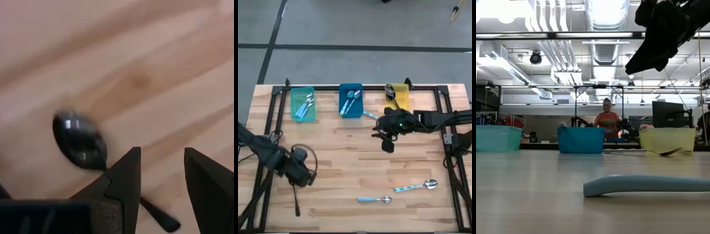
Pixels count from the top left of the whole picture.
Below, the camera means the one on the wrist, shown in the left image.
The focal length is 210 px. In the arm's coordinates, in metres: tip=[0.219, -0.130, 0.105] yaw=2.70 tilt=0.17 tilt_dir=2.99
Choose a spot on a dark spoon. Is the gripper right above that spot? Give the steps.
Dark spoon: at (79, 140)
Spot straight below the gripper: (135, 104)
Gap right in the picture ~ -0.059 m
Gap up in the picture ~ -0.034 m
Picture right, in the arm's axes = (cos(yaw), sin(yaw)) = (cos(2.70), sin(2.70)) = (-0.904, 0.427)
Picture up, in the arm's axes = (-sin(yaw), cos(yaw)) = (-0.427, -0.904)
Move = gap right * picture right + gap up * picture up = -0.059 * (-0.904, 0.427) + (-0.034) * (-0.427, -0.904) = (0.068, 0.006) m
Goal = tip + move = (0.219, -0.130) + (0.068, 0.006) = (0.287, -0.124) m
Distance to move = sqrt(0.068**2 + 0.006**2) = 0.068 m
Lined up (within 0.02 m)? 0.068 >= 0.02, so no
